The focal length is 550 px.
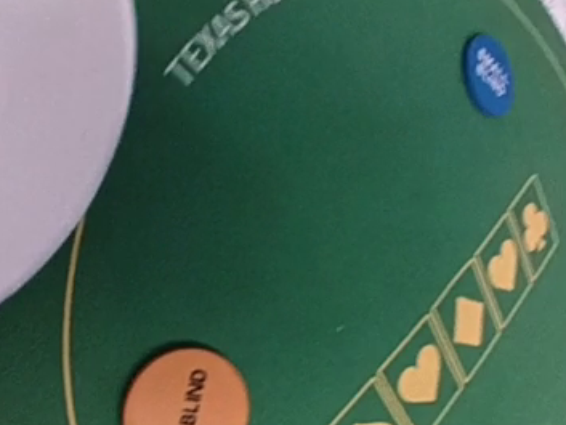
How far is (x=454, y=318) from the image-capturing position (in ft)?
0.893

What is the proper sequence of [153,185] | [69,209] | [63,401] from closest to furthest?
[69,209] → [63,401] → [153,185]

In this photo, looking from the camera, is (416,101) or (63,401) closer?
(63,401)

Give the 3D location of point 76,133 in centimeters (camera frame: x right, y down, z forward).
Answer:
(-4.6, -1.7, 11.5)

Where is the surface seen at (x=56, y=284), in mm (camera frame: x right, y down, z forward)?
(-72, 23, 162)

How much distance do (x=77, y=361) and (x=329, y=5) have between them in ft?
0.585

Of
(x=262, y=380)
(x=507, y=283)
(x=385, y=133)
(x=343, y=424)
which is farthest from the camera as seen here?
(x=507, y=283)

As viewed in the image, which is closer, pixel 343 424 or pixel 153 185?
pixel 153 185

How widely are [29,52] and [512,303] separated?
28.7 centimetres

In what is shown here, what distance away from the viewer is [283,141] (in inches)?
8.47

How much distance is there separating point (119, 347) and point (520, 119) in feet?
0.892

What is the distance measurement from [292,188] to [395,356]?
0.096 metres

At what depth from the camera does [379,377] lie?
24.0cm

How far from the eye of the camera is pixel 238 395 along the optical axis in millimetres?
195

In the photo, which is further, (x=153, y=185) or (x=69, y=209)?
(x=153, y=185)

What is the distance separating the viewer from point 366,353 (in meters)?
0.236

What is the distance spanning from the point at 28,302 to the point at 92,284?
22 mm

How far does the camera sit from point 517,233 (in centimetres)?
31.1

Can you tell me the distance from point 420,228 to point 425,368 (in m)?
0.070

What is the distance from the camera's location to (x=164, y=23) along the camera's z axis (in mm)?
186

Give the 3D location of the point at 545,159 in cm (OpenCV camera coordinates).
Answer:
(17.6, -3.6, 33.7)

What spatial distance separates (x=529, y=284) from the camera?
31.9 cm

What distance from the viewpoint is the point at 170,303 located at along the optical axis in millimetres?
185
